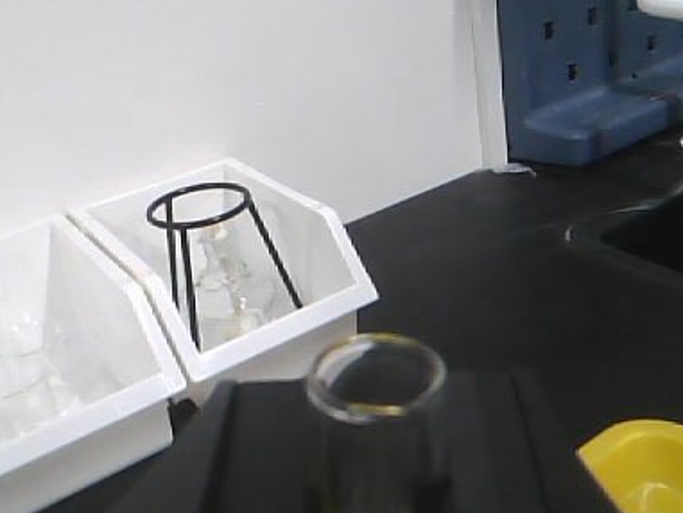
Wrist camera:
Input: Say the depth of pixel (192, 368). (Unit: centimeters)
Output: 60.3 cm
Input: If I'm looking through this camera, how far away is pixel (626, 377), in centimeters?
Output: 62.7 cm
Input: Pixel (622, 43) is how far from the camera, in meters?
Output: 1.033 m
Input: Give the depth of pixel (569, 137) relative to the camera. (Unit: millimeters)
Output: 928 mm
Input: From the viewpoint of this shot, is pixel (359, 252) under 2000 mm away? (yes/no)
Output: yes
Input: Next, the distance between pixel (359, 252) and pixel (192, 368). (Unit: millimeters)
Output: 296 mm
